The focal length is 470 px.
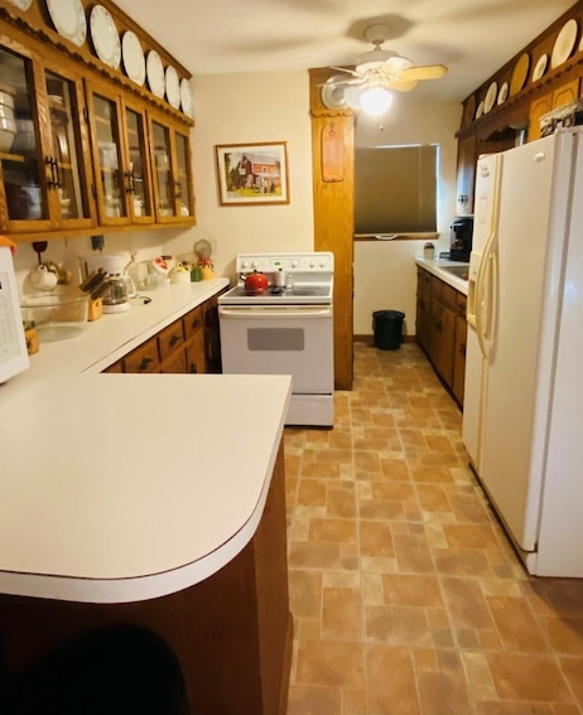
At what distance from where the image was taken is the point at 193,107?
3.51 metres

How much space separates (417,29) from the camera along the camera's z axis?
266cm

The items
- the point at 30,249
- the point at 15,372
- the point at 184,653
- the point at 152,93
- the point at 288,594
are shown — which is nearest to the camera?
the point at 184,653

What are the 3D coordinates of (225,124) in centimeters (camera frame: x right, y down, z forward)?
(-50, -177, 352)

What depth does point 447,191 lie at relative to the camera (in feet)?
15.3

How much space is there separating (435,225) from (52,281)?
373 cm

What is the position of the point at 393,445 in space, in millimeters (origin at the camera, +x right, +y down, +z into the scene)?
(624, 538, 2913)

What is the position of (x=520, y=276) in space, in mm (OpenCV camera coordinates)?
(890, -316, 1823)

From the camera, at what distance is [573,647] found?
1582mm

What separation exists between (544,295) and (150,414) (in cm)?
136

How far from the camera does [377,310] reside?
4.97 m

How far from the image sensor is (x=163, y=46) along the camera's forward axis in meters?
2.88

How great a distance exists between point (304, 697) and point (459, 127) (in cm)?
466

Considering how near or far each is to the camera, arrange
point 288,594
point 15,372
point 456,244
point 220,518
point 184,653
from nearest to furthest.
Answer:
point 220,518
point 184,653
point 15,372
point 288,594
point 456,244

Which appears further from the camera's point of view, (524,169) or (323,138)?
(323,138)

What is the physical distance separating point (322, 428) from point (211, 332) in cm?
102

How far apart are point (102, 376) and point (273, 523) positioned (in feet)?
2.29

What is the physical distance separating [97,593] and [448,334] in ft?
10.6

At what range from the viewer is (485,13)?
2456 mm

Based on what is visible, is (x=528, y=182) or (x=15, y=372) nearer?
(x=15, y=372)

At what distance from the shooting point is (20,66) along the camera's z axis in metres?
1.72

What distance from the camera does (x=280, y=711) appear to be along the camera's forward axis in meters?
1.33

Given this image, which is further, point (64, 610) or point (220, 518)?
point (64, 610)
